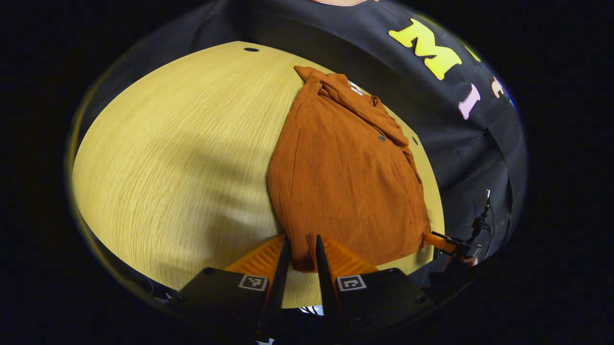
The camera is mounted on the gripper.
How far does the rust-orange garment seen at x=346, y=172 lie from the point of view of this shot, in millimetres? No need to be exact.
192 mm
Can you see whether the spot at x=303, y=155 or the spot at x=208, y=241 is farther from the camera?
The spot at x=303, y=155
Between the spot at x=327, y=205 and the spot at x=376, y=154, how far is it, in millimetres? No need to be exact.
159 mm
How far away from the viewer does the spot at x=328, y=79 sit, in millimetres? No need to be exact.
290 mm
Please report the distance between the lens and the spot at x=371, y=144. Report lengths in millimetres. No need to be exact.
259 mm
